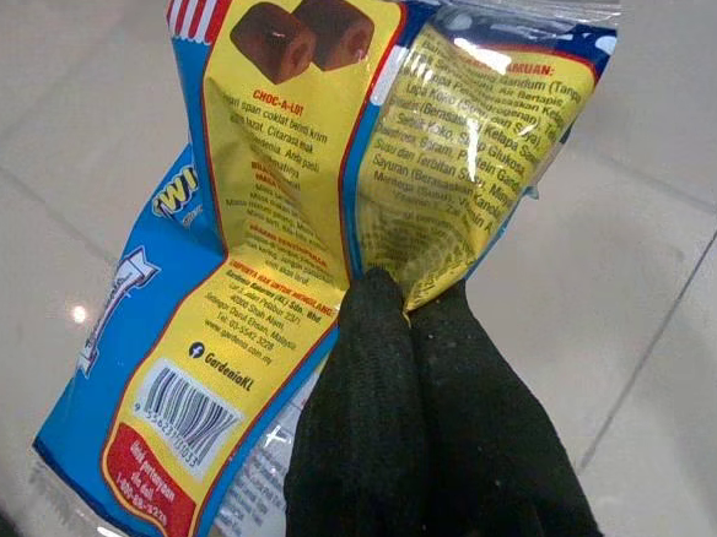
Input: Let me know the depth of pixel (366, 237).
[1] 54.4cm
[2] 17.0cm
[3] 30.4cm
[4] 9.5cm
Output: 4
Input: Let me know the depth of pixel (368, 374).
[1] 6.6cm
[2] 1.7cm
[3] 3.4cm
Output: 1
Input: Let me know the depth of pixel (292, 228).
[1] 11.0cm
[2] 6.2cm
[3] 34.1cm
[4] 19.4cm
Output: 1
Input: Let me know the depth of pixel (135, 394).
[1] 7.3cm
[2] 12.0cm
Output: 2
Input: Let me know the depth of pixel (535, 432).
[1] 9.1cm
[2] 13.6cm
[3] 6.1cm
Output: 3
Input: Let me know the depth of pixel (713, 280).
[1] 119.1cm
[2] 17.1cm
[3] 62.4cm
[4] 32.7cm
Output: 3
